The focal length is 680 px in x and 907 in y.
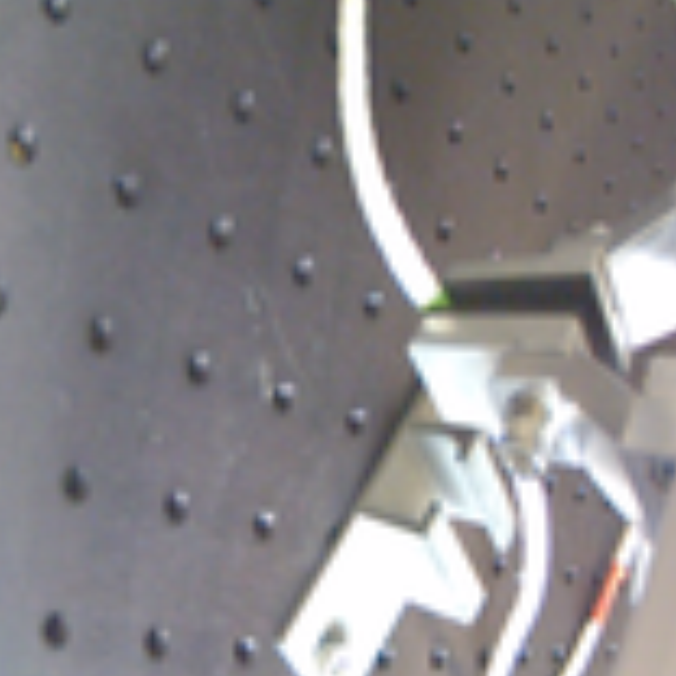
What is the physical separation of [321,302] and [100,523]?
0.07 m

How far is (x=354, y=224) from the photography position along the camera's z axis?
0.622 ft

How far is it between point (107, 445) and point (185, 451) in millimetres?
20

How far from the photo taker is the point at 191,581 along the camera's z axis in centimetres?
15.8

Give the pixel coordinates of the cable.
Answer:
[380, 185]

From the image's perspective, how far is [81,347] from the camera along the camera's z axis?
0.14 meters

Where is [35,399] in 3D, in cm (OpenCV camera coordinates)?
(-6.4, 1.0, 13.5)

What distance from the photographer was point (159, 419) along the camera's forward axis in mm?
154

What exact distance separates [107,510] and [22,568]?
0.071 ft

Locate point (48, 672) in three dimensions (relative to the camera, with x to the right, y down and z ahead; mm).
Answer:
(-64, 56, 135)

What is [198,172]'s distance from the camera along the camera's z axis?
0.16m

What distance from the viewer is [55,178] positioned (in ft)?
0.45

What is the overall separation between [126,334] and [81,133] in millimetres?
36

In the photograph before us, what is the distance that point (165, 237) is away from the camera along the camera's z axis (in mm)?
154

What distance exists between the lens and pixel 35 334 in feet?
0.44
